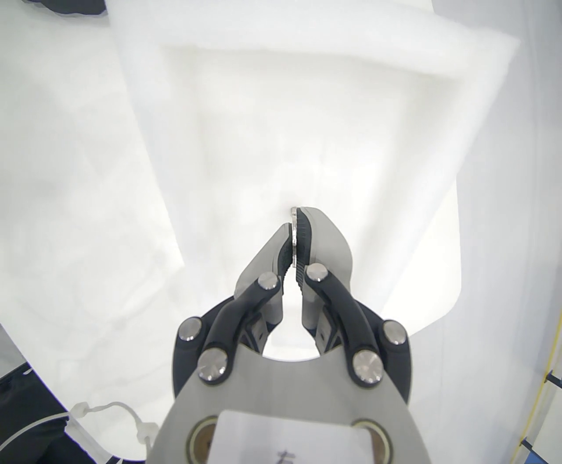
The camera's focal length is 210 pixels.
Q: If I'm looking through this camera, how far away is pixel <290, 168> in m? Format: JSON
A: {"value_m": 0.237}
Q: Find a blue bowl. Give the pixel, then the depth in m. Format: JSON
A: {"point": null, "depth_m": null}
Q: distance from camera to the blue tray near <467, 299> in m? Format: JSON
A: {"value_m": null}
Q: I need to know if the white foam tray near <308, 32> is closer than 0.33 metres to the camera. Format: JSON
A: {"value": true}
